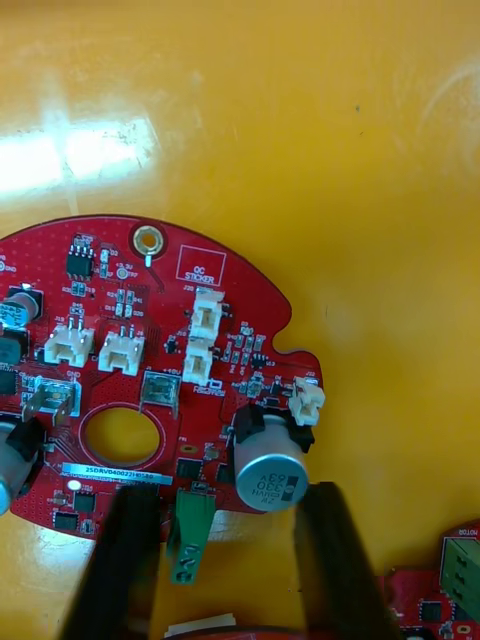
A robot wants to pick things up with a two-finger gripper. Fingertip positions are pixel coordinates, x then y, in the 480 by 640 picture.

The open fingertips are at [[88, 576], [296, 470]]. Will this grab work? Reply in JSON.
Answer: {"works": false, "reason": "blocked"}

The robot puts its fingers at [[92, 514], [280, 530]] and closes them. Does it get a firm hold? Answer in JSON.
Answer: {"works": true}

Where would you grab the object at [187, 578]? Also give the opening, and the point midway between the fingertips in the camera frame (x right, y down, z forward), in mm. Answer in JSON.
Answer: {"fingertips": [[124, 520], [247, 536]], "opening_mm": 32, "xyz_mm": [-11, 56, 100]}

